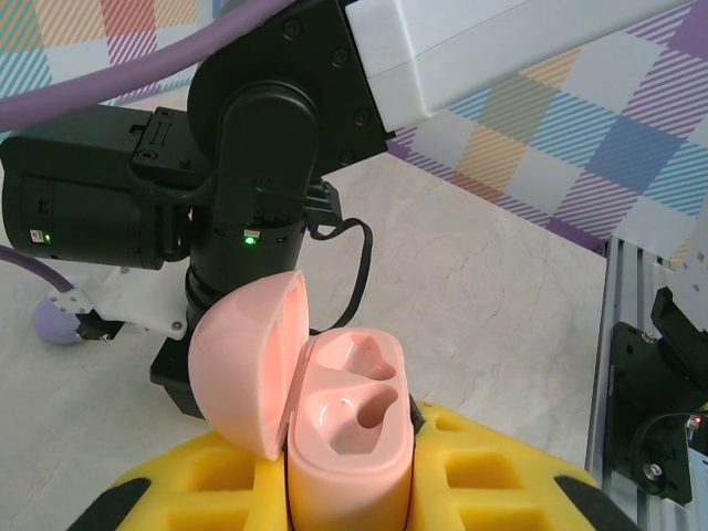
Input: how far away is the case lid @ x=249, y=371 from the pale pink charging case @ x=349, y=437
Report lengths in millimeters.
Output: 22 millimeters
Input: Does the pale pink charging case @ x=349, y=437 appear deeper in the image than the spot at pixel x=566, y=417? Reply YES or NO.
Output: NO
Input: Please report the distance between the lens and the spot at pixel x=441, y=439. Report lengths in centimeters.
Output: 7.0 centimeters
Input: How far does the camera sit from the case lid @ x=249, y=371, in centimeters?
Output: 6.2 centimeters
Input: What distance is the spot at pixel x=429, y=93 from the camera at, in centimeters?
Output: 15.7 centimeters
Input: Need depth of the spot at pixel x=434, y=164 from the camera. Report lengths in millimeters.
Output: 758 millimeters
